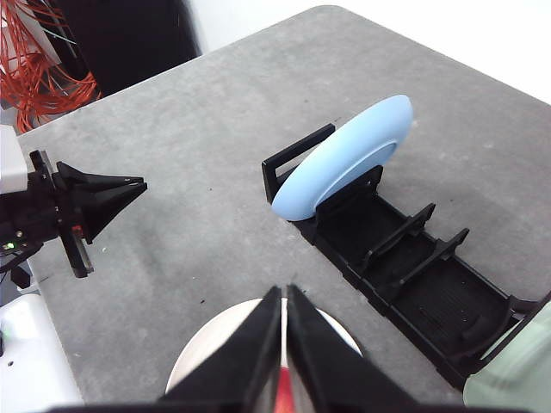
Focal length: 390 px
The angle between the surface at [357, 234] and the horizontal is 1°.
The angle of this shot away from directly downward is 39°.
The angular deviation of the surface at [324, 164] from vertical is 5°.
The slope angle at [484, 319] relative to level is 25°.
